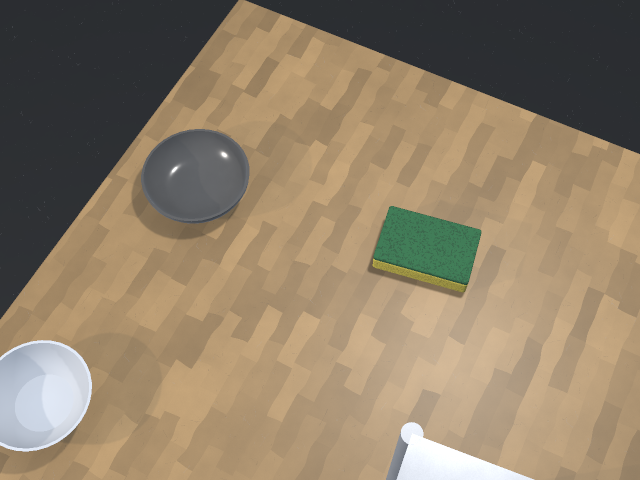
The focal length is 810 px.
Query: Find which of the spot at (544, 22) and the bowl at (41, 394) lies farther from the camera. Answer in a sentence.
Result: Of the spot at (544, 22) and the bowl at (41, 394), the more remote from the camera is the spot at (544, 22).
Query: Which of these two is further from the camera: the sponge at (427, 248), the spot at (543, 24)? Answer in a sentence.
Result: Of the sponge at (427, 248) and the spot at (543, 24), the one farther from the camera is the spot at (543, 24).
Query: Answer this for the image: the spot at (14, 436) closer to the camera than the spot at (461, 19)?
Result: yes
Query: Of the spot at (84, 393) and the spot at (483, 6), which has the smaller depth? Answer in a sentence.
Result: Depth-wise, of the spot at (84, 393) and the spot at (483, 6), the nearer is the spot at (84, 393).
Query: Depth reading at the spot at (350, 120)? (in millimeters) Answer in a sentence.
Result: The spot at (350, 120) sits 1044 millimetres from the camera.
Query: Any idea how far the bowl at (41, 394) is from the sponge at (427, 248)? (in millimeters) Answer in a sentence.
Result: From the bowl at (41, 394) to the sponge at (427, 248) it is 457 millimetres.
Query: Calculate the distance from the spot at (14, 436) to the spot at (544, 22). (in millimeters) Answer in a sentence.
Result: In the real scene, the spot at (14, 436) and the spot at (544, 22) are separated by 1890 millimetres, point to point.
